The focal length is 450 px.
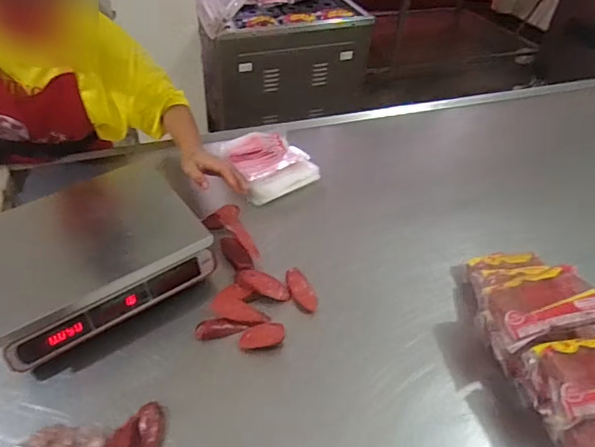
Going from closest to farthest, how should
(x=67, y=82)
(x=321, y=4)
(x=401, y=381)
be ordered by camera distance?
(x=401, y=381) < (x=67, y=82) < (x=321, y=4)

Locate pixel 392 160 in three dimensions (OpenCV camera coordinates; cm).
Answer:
(23.0, -15.8, 118.4)

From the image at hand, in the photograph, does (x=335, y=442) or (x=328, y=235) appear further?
(x=328, y=235)

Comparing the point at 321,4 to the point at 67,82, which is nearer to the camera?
the point at 67,82

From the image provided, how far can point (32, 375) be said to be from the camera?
62.7 centimetres

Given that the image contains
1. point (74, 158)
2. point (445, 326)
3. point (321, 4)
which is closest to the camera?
point (445, 326)

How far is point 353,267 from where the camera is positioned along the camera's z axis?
0.85 meters

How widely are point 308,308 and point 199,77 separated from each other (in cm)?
135.4

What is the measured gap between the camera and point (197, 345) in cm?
69.9

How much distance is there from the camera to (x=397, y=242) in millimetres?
911

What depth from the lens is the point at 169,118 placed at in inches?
38.31

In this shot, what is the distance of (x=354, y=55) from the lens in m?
1.84

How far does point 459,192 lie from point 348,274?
43.1cm

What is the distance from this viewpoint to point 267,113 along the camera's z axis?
188.7 cm

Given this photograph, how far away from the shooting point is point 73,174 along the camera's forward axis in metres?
1.03

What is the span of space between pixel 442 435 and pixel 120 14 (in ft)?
5.51

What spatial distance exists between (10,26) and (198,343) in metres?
0.67

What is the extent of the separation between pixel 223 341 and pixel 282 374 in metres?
0.11

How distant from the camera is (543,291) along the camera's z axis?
666mm

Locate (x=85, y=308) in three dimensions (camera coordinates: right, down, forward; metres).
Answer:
(-0.319, 0.128, 0.642)

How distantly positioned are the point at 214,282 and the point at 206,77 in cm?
181.6

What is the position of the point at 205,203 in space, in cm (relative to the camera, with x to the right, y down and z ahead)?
(-21.4, -4.6, 102.2)

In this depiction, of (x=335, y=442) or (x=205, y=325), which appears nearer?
(x=335, y=442)
